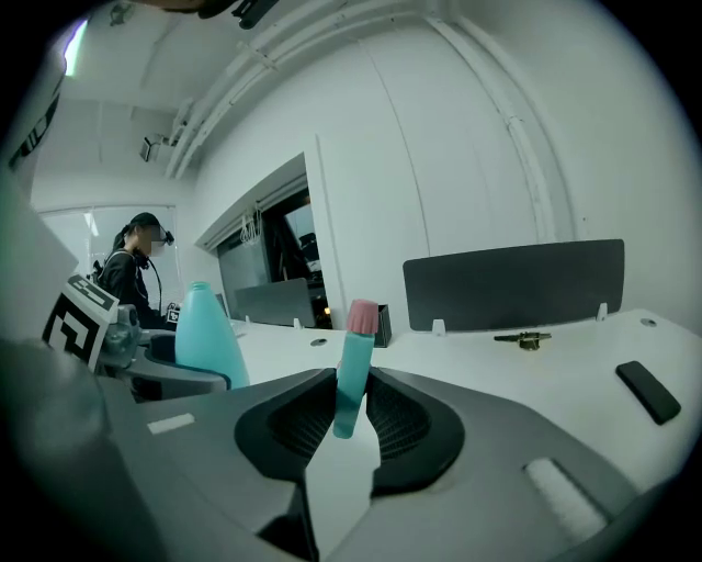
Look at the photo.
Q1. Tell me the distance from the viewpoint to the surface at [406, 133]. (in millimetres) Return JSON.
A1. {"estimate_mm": 604}

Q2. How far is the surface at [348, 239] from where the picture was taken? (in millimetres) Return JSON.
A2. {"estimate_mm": 818}

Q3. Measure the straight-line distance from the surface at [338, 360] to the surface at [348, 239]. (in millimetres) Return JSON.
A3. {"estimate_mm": 572}

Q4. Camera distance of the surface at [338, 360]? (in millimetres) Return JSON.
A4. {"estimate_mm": 463}

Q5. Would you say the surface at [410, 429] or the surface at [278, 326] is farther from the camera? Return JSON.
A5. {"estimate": "surface at [278, 326]"}

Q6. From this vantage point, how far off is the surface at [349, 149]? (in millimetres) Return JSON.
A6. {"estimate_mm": 726}

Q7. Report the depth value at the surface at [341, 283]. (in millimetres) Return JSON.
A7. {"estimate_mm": 871}

